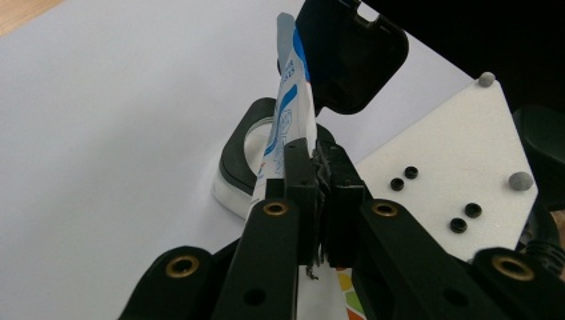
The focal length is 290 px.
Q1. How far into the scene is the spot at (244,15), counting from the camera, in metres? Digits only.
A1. 0.358

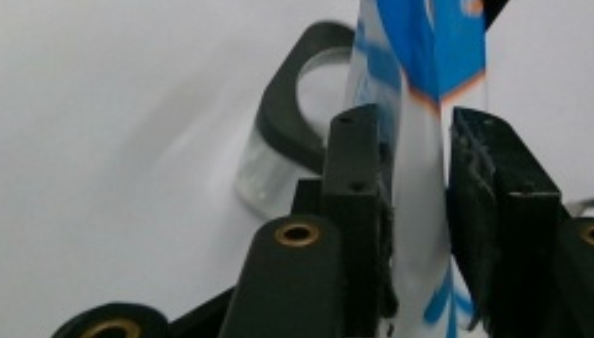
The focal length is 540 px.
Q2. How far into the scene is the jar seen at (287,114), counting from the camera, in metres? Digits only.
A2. 0.219

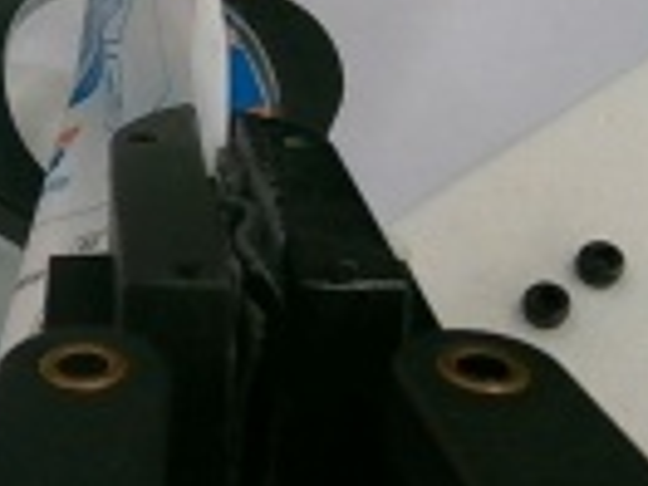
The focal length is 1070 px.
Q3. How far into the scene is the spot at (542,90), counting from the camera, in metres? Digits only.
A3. 0.366

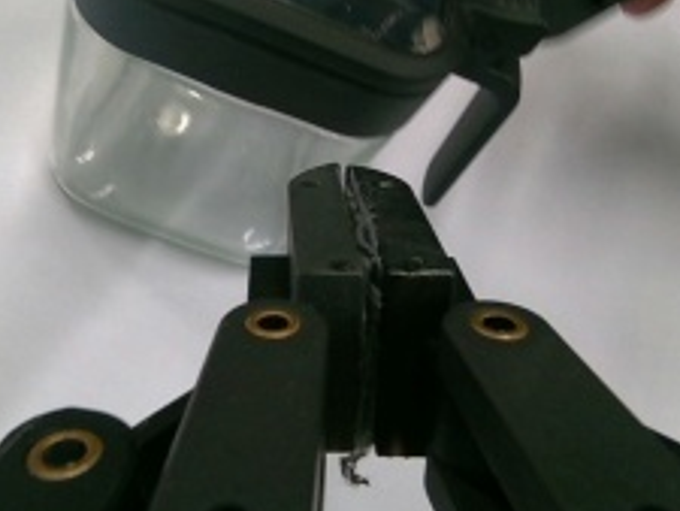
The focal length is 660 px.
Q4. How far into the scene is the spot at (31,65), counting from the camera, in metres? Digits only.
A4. 0.179

